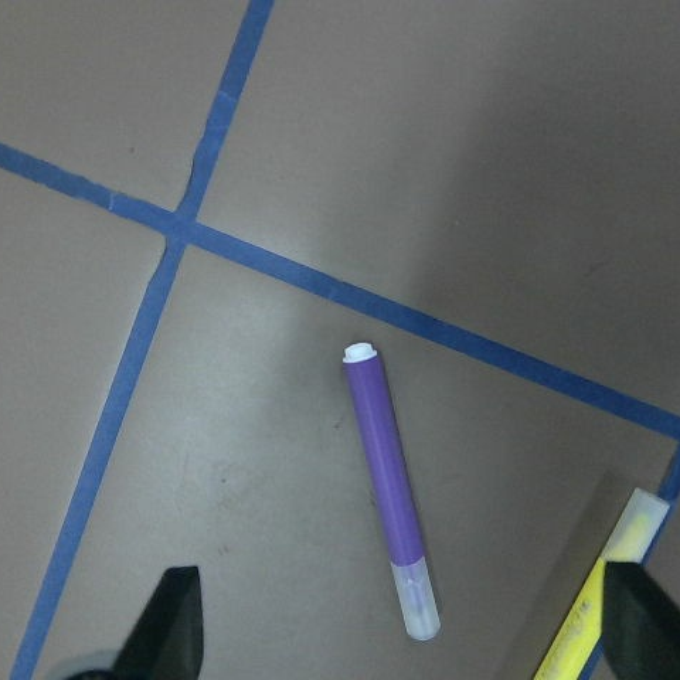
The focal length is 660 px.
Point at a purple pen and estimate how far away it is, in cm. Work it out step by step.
Pixel: (388, 486)
Opposite edges: (358, 342), (427, 639)
Size in the image = sqrt((427 - 358)^2 + (639 - 342)^2) = 305 px
Real size ≈ 13.4 cm
Distance = focal length * real size / size in the image = 660 * 13.4 / 305 = 29.0 cm
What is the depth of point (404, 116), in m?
0.27
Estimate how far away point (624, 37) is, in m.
0.26
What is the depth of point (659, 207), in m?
0.27
